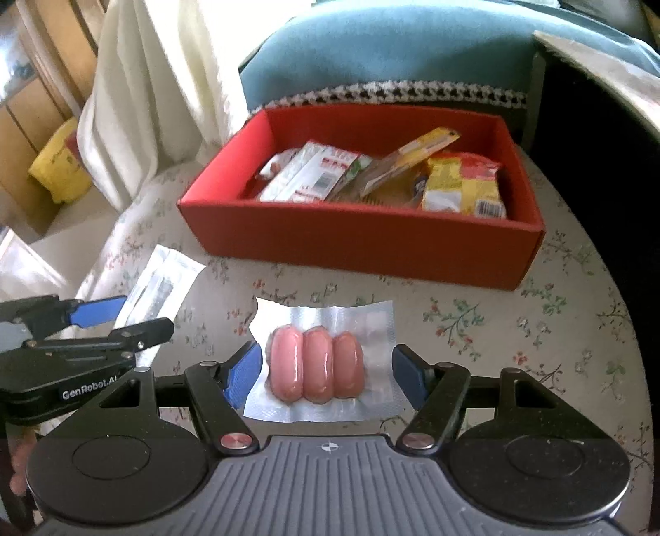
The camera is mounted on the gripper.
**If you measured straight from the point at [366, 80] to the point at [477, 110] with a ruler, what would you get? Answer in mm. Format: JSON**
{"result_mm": 139}

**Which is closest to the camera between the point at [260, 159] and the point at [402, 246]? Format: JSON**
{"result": "point at [402, 246]"}

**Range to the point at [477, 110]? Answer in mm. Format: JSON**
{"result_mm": 298}

